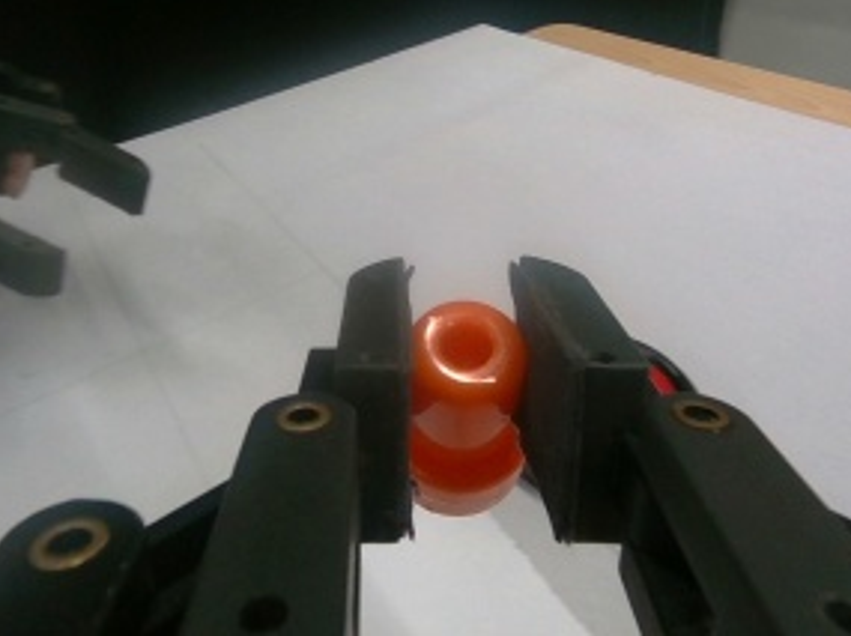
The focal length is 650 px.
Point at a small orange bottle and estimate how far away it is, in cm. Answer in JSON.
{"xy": [470, 344], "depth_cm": 9.5}
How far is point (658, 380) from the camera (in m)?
0.220
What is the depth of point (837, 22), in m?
1.412
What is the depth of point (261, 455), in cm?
6.4
